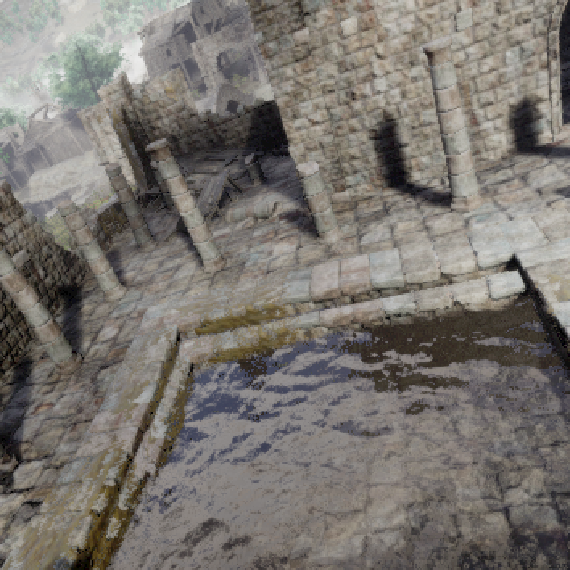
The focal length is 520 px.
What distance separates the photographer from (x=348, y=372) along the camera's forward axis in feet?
32.3

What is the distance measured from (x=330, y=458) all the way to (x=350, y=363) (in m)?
2.31

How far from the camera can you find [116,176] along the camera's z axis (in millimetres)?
17665

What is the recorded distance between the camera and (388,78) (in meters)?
14.8

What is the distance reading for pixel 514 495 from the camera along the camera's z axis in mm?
6817

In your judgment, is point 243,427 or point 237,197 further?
point 237,197

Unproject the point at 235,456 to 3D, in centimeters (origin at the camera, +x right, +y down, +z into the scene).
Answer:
(-90, 304, 895)

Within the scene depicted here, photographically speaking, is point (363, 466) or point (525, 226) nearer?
point (363, 466)

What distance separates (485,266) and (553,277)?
4.98 ft

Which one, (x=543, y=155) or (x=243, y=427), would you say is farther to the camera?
(x=543, y=155)

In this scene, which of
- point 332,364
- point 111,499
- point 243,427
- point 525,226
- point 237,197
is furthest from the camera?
point 237,197

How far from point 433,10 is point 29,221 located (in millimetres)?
13352

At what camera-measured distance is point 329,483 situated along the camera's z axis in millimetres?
7774

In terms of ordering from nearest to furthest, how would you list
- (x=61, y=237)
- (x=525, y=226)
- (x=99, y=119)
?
(x=525, y=226) < (x=61, y=237) < (x=99, y=119)

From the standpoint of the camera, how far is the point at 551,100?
14826 millimetres

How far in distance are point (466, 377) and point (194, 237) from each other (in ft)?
27.8

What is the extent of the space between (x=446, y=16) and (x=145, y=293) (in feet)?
36.3

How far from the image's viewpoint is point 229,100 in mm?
51423

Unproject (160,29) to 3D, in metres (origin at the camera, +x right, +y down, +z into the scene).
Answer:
(-17.22, -34.45, 69.69)

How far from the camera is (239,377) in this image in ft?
35.5

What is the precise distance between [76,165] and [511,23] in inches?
2498

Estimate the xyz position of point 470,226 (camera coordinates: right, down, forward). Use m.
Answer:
(4.23, -1.34, 12.65)

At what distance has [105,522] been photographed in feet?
26.7
